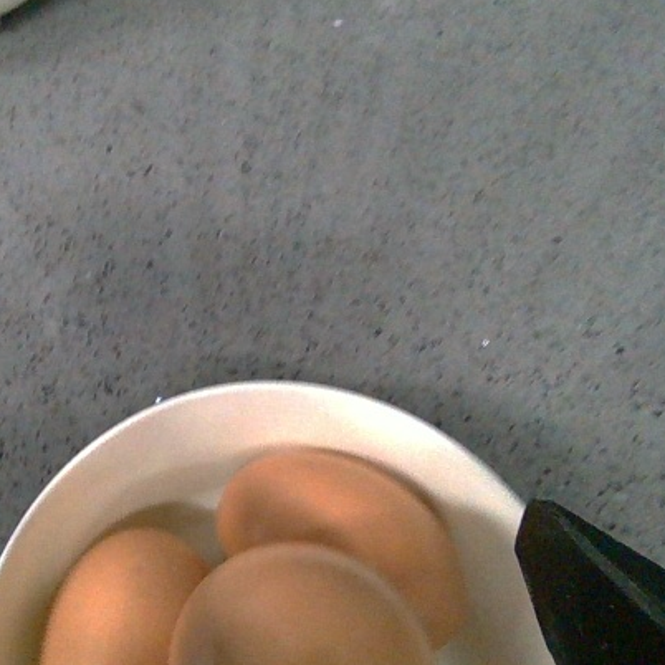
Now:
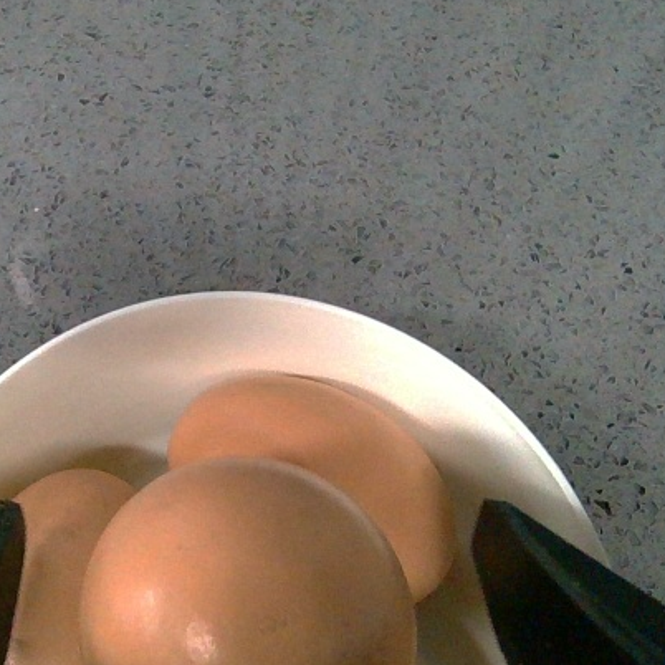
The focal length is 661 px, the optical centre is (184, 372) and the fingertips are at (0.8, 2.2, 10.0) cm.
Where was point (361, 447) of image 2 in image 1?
[384, 519]
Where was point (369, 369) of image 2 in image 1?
[388, 446]
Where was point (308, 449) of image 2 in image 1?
[338, 520]
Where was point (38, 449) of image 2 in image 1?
[101, 512]
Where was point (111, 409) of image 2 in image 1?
[163, 475]
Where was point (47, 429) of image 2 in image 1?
[108, 496]
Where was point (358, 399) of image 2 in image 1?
[378, 472]
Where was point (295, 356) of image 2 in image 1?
[326, 437]
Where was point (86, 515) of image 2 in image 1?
[152, 573]
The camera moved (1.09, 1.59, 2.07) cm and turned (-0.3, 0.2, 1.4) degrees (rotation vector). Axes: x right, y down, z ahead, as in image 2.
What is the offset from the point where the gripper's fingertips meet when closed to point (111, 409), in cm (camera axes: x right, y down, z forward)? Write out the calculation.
Same point in image 1: (163, 475)
Lens distortion: small
With the camera's turn undone = (163, 475) rotated by (0.3, -0.2, -1.4) degrees = (163, 472)
Disparity in y = 472 − 409 = 63 px
Pixels from centre = 472 − 372 = 100 px
Depth = (focal length × move down − pixels from centre × move ahead) / disparity = (661 × 1.59 − 100 × 2.07) / 63 = (1050.99 − 207) / 63 = 843.99 / 63 = 13.4 cm
Right of the camera = (x − centre x) × depth / focal length = (111 − 184) × 13.4 / 661 = -1.5 cm
Down from the camera = (y − centre y) × depth / focal length = (409 − 372) × 13.4 / 661 = 0.8 cm
Offset = (right, down, depth) − fingertips = (-1.5, 0.8, 13.4) − (0.8, 2.2, 10.0) = (-2.3, -1.4, 3.4) cm
Between the fingers? no
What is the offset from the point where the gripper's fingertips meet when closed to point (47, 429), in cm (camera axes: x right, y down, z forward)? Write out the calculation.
Same point in image 1: (108, 496)
Lens distortion: small
With the camera's turn undone = (108, 496) rotated by (0.3, -0.2, -1.4) degrees = (109, 494)
Disparity in y = 494 − 429 = 65 px
Pixels from centre = 494 − 372 = 122 px
Depth = (focal length × move down − pixels from centre × move ahead) / disparity = (661 × 1.59 − 122 × 2.07) / 65 = (1050.99 − 252.54) / 65 = 798.45 / 65 = 12.3 cm
Right of the camera = (x − centre x) × depth / focal length = (47 − 184) × 12.3 / 661 = -2.5 cm
Down from the camera = (y − centre y) × depth / focal length = (429 − 372) × 12.3 / 661 = 1.1 cm
Offset = (right, down, depth) − fingertips = (-2.5, 1.1, 12.3) − (0.8, 2.2, 10.0) = (-3.3, -1.1, 2.3) cm
Between the fingers? no
